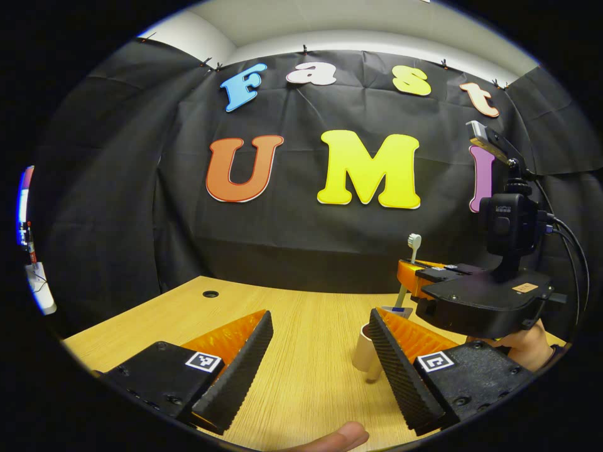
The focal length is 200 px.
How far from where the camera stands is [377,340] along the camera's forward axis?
11.0 centimetres

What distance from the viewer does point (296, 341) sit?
36.2 cm

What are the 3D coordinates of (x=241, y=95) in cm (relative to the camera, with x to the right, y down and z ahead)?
(-29.0, -65.7, 68.9)

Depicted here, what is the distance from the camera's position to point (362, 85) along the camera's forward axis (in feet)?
1.992

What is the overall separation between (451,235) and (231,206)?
77.7 cm

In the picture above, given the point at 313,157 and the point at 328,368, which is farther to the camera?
the point at 313,157

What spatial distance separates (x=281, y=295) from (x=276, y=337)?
0.233 meters

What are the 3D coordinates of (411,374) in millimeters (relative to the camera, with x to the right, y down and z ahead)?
(46, 75, 54)

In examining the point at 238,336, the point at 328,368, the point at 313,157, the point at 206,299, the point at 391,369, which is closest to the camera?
the point at 391,369

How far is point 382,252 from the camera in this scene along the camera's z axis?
0.600m

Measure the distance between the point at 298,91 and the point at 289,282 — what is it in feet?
2.785

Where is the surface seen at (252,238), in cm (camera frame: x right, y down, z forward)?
(-16.5, 4.5, 65.5)

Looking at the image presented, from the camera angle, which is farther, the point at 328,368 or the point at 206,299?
the point at 206,299

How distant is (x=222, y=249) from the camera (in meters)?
0.670

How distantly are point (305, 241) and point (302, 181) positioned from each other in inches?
8.78

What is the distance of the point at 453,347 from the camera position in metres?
0.059

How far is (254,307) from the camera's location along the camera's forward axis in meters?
0.506

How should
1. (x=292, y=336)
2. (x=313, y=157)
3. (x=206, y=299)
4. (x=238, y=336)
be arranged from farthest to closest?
1. (x=313, y=157)
2. (x=206, y=299)
3. (x=292, y=336)
4. (x=238, y=336)

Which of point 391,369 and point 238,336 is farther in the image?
point 238,336

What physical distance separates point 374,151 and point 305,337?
649 mm

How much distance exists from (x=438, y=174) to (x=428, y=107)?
36.4cm

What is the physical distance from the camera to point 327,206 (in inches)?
24.74

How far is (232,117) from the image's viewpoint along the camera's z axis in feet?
2.261
